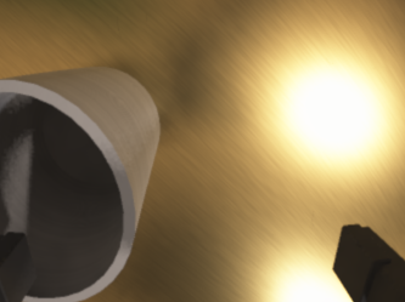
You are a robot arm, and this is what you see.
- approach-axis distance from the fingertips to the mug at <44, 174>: 0.076 m.
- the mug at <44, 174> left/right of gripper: Left.
